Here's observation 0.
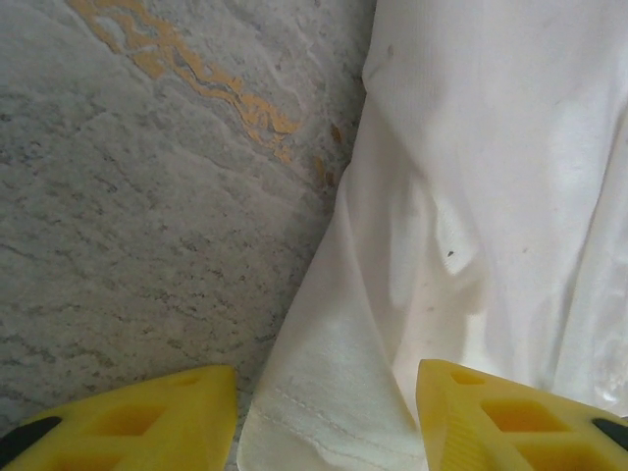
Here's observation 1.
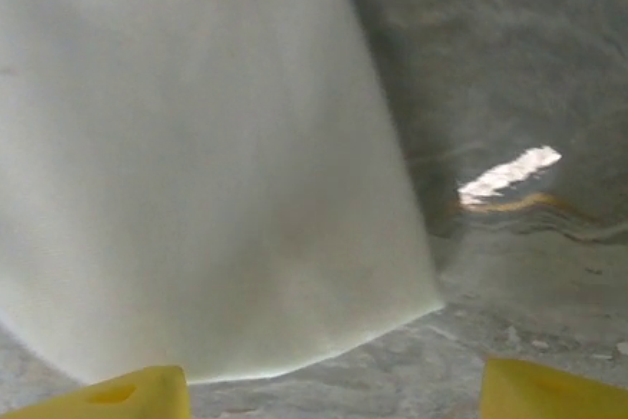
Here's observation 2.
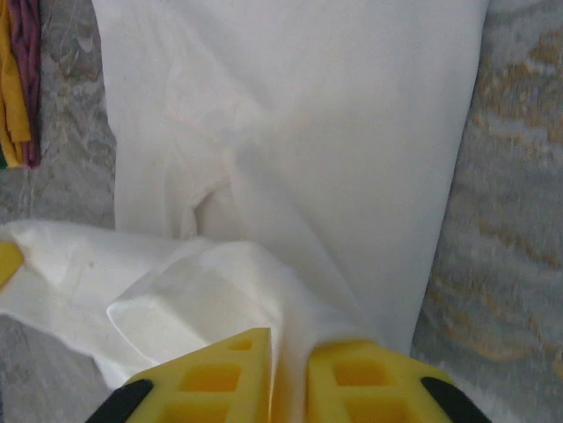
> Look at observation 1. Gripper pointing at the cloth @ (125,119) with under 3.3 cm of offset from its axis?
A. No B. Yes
A
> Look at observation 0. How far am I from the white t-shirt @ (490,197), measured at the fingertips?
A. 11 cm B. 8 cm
B
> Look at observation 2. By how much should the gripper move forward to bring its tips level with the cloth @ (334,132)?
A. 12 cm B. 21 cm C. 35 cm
A
